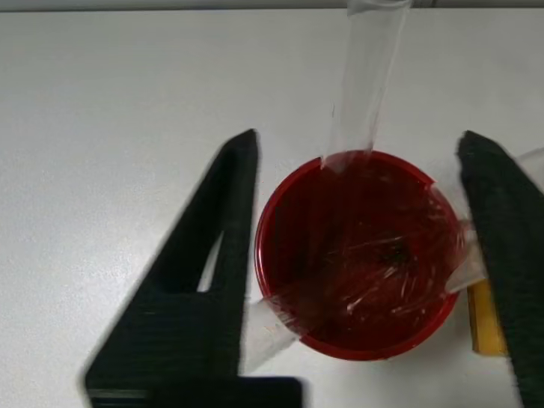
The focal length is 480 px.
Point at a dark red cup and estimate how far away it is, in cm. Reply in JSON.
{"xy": [358, 229], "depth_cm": 22.8}
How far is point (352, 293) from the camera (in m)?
0.206
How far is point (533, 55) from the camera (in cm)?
31.7
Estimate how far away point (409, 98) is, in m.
0.309
